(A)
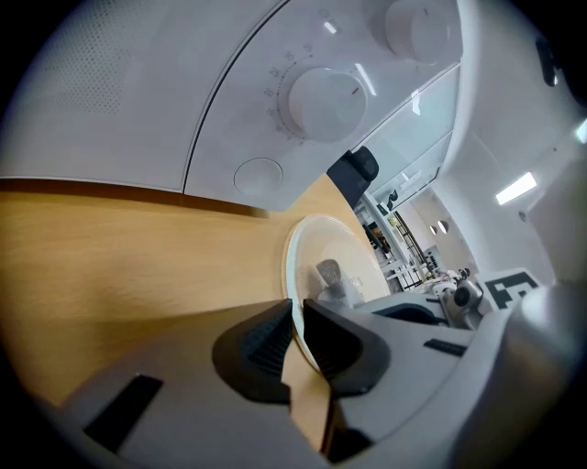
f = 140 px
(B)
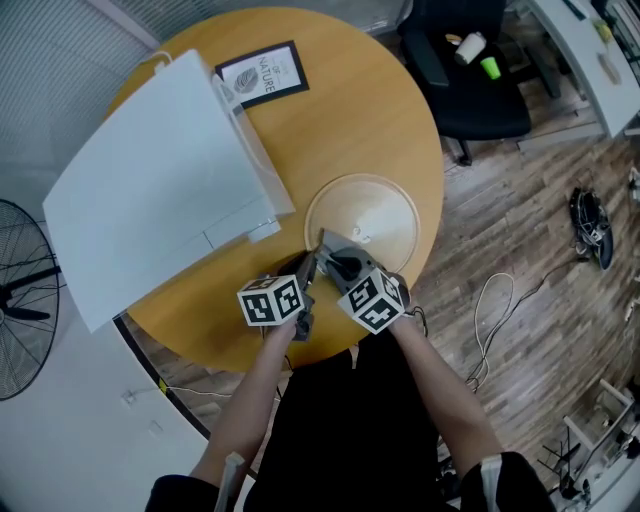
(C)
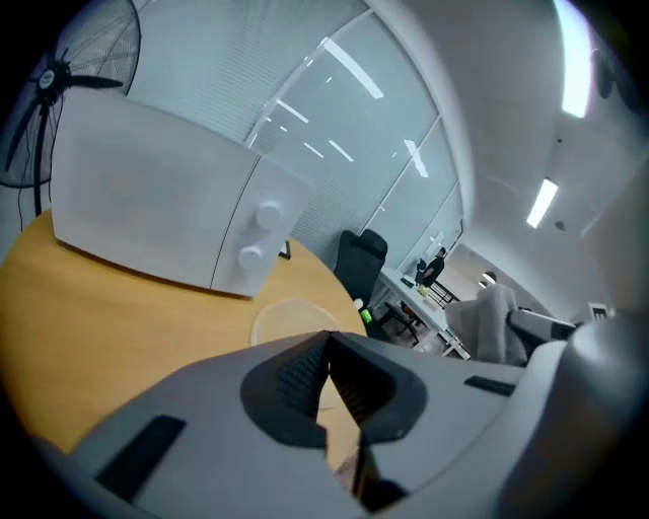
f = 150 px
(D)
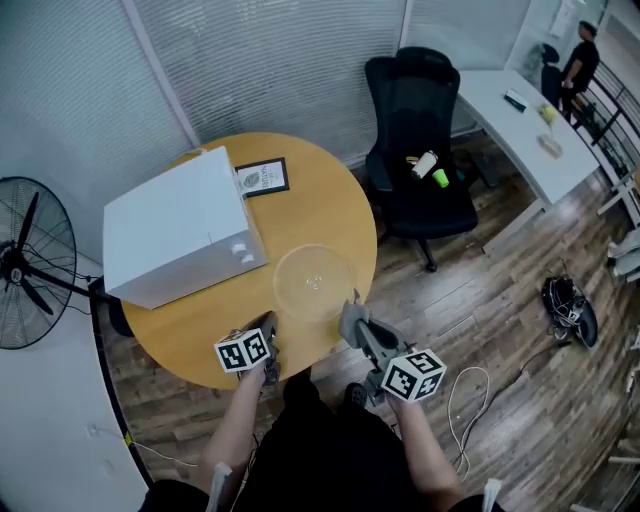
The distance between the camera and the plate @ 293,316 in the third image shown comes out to 33.4 cm.
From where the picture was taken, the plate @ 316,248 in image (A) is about 18.2 cm away.
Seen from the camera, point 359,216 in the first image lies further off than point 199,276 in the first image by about 219.6 cm.
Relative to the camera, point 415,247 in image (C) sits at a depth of 199.9 cm.
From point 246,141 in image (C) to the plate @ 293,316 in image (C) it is 85.7 cm.
